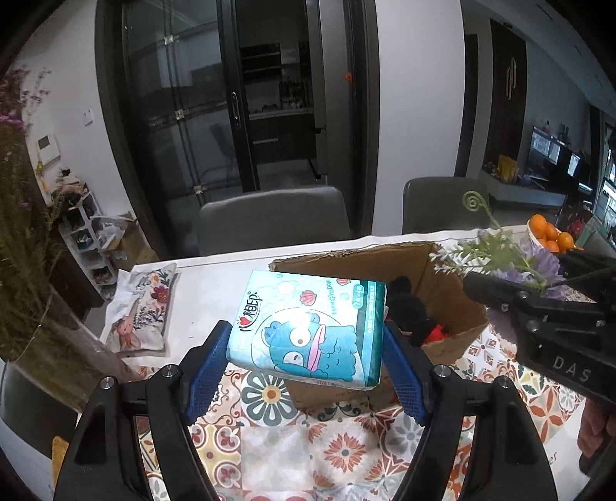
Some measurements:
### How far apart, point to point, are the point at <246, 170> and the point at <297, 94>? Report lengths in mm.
2308 millimeters

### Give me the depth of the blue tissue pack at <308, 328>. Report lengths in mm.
102 millimeters

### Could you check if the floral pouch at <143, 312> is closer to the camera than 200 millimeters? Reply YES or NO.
NO

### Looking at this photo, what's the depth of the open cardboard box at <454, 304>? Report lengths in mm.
271 millimeters

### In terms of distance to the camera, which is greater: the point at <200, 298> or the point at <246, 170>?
The point at <246, 170>

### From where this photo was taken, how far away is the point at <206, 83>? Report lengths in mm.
930 millimeters

